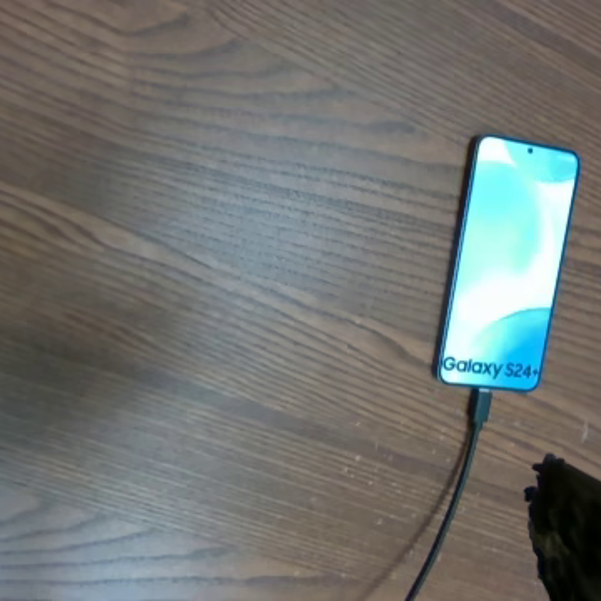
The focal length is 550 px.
Can u tell how long the phone is
(in centimeters) Round it. Tell me briefly.
Answer: I make the phone about 16 centimeters.
The phone is how far from the camera? (in centimeters) Round it. Tell me briefly.
Answer: Roughly 34 centimeters from the viewpoint.
